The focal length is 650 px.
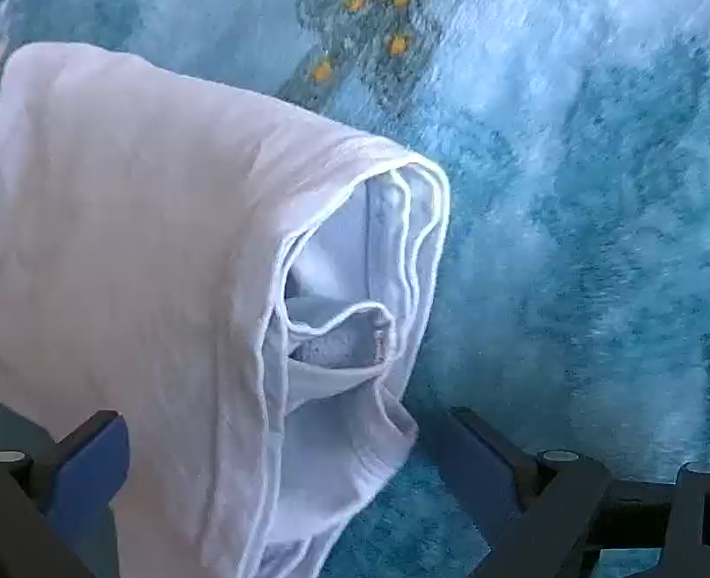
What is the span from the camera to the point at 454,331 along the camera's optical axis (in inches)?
5.90

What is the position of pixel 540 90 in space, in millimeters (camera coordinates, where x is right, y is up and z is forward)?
(48, 49, 156)

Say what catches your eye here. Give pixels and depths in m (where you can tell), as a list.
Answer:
- teal floral bed (686, 167): 0.132 m
- folded white garment (152, 237)

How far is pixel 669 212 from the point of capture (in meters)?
0.134

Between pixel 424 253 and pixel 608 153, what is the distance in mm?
50

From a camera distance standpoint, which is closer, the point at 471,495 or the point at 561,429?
the point at 471,495

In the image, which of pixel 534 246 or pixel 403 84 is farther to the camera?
pixel 403 84

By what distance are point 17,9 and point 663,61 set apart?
424 millimetres

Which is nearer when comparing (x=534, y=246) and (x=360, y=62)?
(x=534, y=246)

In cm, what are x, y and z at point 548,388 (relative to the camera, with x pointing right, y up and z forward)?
(4.5, -2.3, 14.5)

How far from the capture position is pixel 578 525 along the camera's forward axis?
76 millimetres

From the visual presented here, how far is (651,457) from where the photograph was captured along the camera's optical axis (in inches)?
5.05

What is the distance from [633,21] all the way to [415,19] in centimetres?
6.5

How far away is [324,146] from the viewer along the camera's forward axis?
0.422 ft

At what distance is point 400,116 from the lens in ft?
0.591

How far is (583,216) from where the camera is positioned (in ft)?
0.479

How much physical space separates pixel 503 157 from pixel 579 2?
0.047m

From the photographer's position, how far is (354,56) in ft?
0.632
